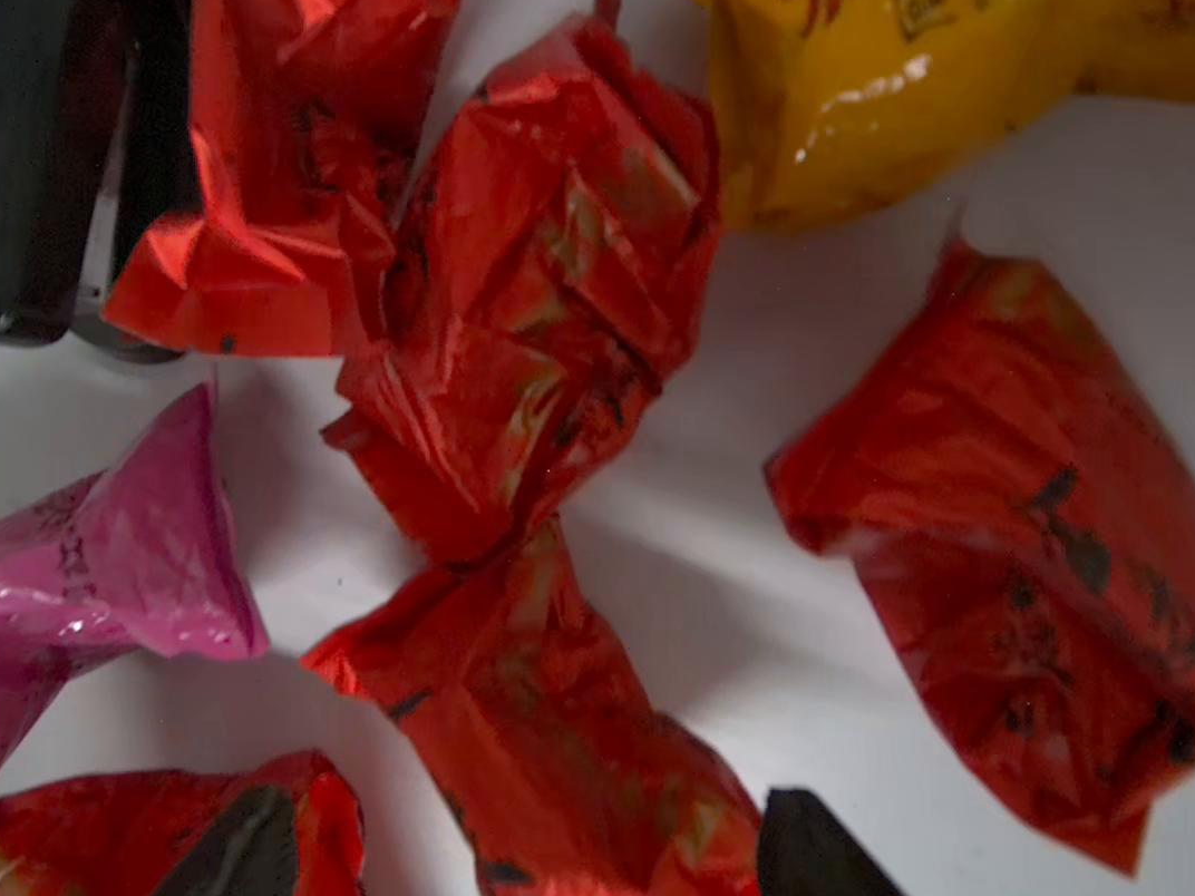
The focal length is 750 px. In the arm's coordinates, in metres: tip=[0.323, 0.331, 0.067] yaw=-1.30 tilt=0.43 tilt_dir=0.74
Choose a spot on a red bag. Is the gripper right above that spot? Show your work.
Red bag: at (581, 757)
Where the gripper would land: (540, 737)
Gap right in the image: about 0.006 m
Gap up in the image: about -0.005 m
Image right, in the arm's axes = (cos(yaw), sin(yaw)) = (cos(-1.30), sin(-1.30)) = (0.267, -0.964)
Image up, in the arm's axes = (-sin(yaw), cos(yaw)) = (0.964, 0.267)
Move = gap right * image right + gap up * image up = 0.006 * (0.267, -0.964) + (-0.005) * (0.964, 0.267) = (-0.003, -0.007) m
New position = tip + move = (0.323, 0.331) + (-0.003, -0.007) = (0.320, 0.324) m
Distance to move = sqrt((-0.003)^2 + (-0.007)^2) = 0.008 m
Lined up (within 0.02 m)? 0.008 < 0.02, so yes
